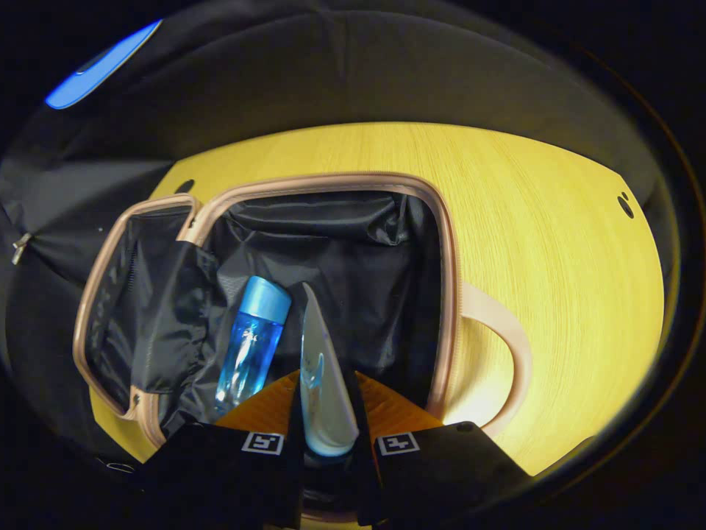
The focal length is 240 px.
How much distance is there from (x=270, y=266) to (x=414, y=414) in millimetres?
198

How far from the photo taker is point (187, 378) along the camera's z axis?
16.5 centimetres

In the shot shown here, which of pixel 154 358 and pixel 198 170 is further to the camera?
pixel 198 170

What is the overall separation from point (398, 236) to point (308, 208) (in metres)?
0.087

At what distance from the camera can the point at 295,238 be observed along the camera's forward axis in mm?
234

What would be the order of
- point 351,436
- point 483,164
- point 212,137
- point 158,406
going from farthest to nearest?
point 212,137 > point 483,164 > point 158,406 > point 351,436

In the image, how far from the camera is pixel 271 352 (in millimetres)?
176

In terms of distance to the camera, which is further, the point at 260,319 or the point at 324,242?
the point at 324,242

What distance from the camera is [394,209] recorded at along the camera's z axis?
0.191m

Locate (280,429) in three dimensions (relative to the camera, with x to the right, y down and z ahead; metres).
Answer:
(-0.026, 0.074, 0.068)

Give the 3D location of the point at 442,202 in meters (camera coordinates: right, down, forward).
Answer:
(0.064, -0.050, 0.151)

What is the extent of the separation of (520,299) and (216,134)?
21.38 inches

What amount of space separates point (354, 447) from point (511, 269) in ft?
0.734

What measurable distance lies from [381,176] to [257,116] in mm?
312

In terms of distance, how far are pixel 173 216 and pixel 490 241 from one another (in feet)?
1.201

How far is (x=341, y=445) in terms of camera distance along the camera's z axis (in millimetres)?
62

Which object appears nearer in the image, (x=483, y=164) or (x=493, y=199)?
(x=493, y=199)

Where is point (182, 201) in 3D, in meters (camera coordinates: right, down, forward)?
(-0.200, -0.090, 0.215)

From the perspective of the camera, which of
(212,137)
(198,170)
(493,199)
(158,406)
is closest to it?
(158,406)

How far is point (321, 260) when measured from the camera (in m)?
0.222

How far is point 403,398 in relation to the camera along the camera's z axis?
99mm

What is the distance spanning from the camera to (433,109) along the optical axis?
289mm

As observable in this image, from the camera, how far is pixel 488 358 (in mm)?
165
